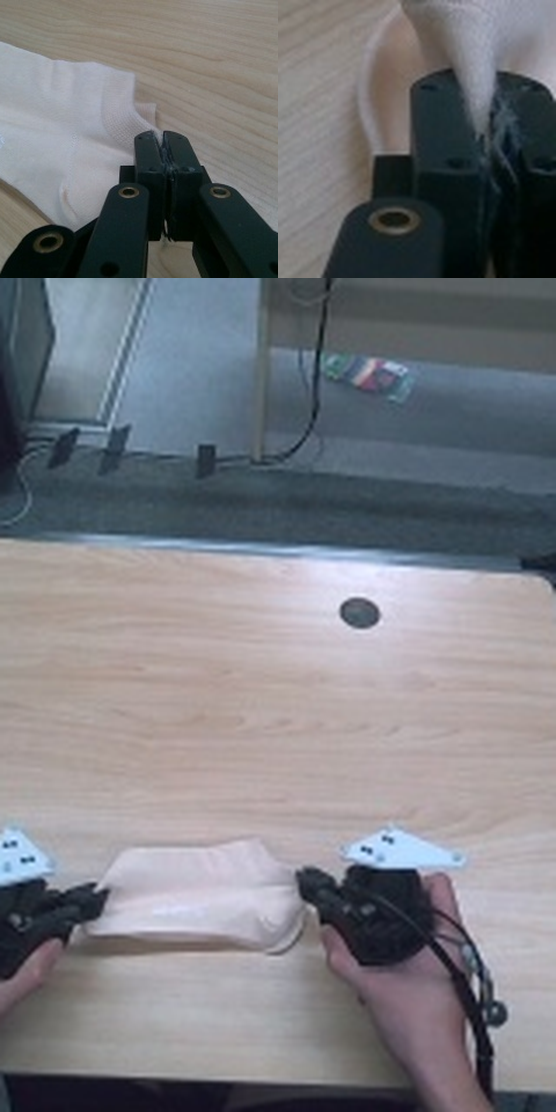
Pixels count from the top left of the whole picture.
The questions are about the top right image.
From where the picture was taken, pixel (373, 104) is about 5.6 in away.
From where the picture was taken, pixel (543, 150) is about 3.2 in away.
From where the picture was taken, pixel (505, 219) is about 3.3 in away.
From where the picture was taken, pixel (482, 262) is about 3.4 in away.
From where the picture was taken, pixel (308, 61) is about 5.7 in away.
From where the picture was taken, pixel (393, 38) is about 5.9 in away.
